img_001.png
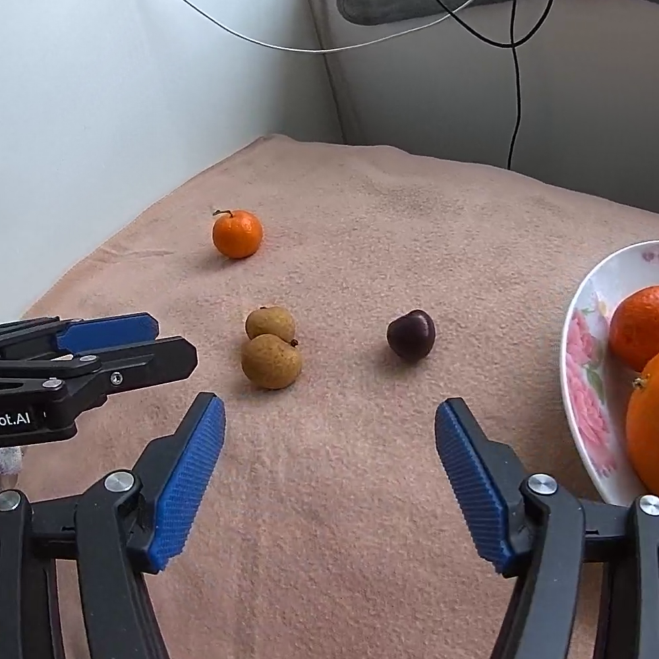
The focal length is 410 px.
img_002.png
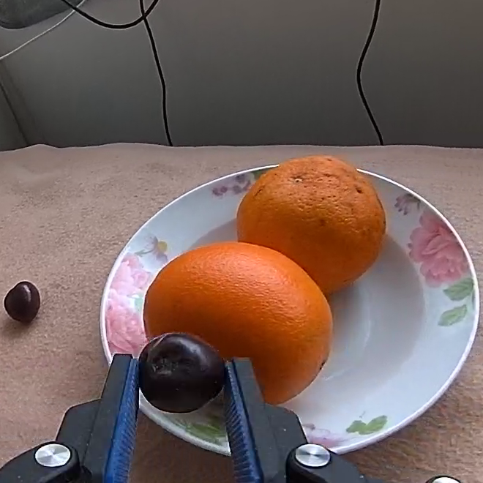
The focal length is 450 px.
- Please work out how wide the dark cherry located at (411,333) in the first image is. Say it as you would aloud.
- twenty-four millimetres
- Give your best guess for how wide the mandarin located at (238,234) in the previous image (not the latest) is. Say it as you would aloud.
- thirty-eight millimetres
